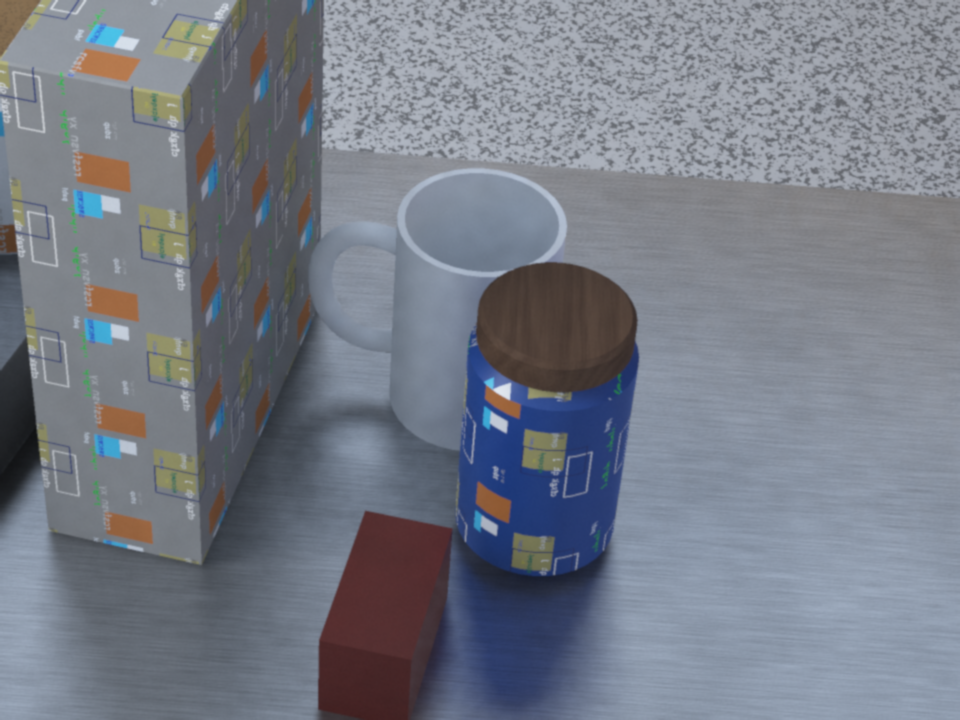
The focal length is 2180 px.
Which is the more distant of the spot at pixel x=502, y=117 and the block at x=384, y=618?
spot at pixel x=502, y=117
the depth at the jar at x=546, y=418? (in centimetres) Just the number.
78.8
From the camera's point of view, is the spot at pixel x=382, y=520 or the spot at pixel x=821, y=156 farther away?
spot at pixel x=821, y=156
How far from the camera would you say the mug at x=436, y=292 is? (in centimetres) Just the number.
84.8
